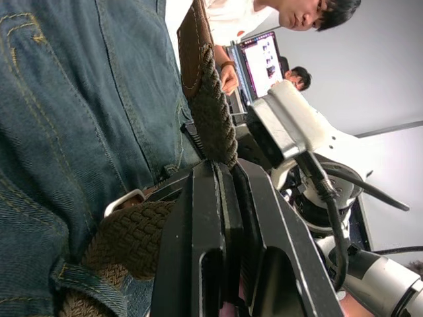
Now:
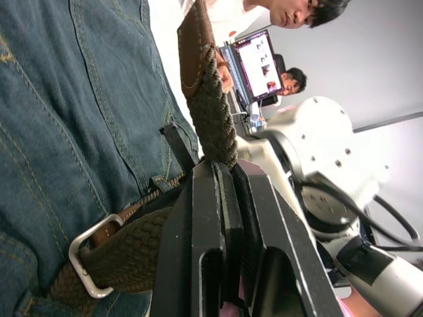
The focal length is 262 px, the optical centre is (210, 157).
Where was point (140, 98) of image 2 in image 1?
[154, 88]
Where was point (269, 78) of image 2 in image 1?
[273, 80]
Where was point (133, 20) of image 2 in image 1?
[149, 11]
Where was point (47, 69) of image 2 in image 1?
[75, 52]
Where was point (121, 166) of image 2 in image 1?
[139, 151]
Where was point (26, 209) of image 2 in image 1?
[56, 181]
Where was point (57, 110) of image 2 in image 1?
[82, 92]
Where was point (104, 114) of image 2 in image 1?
[123, 101]
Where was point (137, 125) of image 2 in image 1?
[152, 114]
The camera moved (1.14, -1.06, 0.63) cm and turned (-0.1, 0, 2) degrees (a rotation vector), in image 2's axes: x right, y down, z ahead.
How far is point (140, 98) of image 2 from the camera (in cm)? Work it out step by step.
Same point in image 1: (154, 88)
Lens distortion: small
With the camera's turn undone = (154, 88) rotated by (0.1, 0, -2) degrees = (152, 90)
Shift in x = 152 − 140 = 12 px
Pixels from centre = 152 − 210 = -58 px
Depth = (focal length × move right − pixels from centre × move ahead) ÷ shift = (262 × 1.14 − (-58) × 0.63) ÷ 12 = (298.68 − (-36.54)) ÷ 12 = 335.22 ÷ 12 = 27.9 cm
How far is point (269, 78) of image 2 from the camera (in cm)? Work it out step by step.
Same point in image 1: (273, 80)
Lens distortion: small
With the camera's turn undone = (273, 80) rotated by (0.1, 0, -2) degrees = (270, 77)
Shift in x = 270 − 269 = 1 px, too small to triangulate
Depth ≈ 140.4 cm
